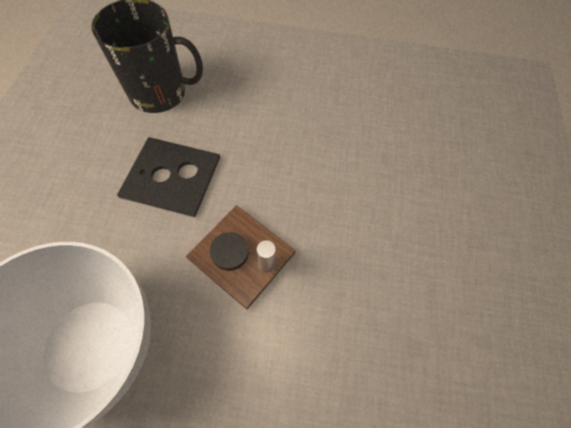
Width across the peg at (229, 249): 4.7 cm
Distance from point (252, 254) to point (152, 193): 16.6 cm
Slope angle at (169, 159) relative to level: 0 deg
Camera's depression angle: 64 deg
